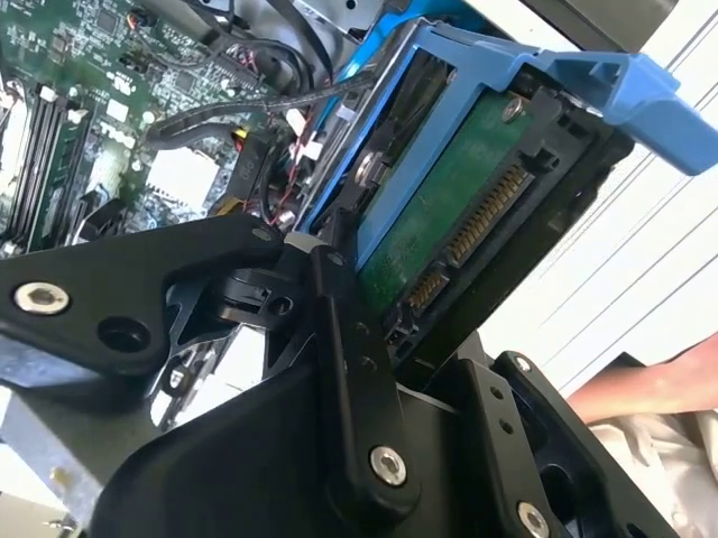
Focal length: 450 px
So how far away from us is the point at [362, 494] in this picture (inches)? ~2.4 in
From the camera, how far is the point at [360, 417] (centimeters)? ~7.1 cm
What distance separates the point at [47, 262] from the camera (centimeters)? ~7.1 cm
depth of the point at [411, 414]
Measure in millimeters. ~89 mm
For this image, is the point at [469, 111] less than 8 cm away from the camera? no
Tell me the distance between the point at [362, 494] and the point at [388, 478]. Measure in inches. ~0.2 in
